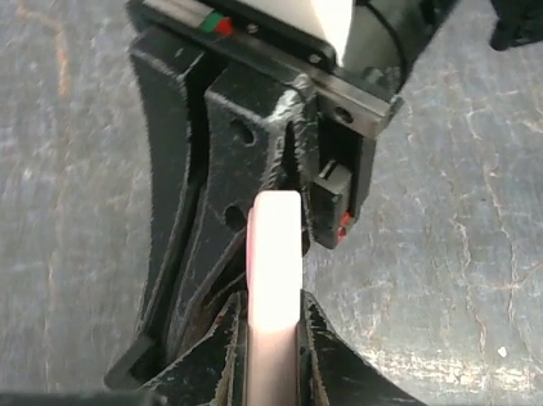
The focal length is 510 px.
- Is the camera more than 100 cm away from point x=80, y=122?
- No
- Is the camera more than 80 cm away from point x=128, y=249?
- No
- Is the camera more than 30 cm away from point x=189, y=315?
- No
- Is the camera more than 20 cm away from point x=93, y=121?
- Yes
